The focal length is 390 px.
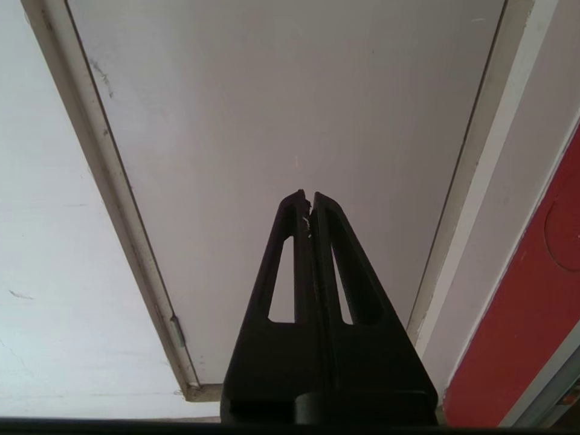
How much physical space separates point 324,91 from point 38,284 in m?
0.61

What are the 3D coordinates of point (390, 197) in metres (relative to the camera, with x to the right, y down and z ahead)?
(0.163, -0.032, 0.644)

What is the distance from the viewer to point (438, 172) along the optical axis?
61.8cm

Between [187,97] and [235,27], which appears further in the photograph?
[187,97]

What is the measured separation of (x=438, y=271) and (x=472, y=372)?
0.27 metres

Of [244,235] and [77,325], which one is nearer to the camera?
[244,235]

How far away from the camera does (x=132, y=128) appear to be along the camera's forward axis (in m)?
0.54

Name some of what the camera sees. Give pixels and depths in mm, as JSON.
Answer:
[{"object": "white door", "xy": [278, 109], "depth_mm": 536}]

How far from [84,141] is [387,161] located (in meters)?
0.44

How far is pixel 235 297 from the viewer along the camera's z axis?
0.79m

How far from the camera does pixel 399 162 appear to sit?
602 mm

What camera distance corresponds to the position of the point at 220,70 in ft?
1.64

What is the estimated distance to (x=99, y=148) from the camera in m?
0.56

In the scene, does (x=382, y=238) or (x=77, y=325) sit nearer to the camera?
(x=382, y=238)

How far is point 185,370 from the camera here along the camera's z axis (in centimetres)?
96.7

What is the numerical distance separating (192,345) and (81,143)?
548 mm

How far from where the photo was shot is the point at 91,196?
22.75 inches

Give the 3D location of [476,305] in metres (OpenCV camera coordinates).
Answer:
(0.364, 0.171, 0.774)
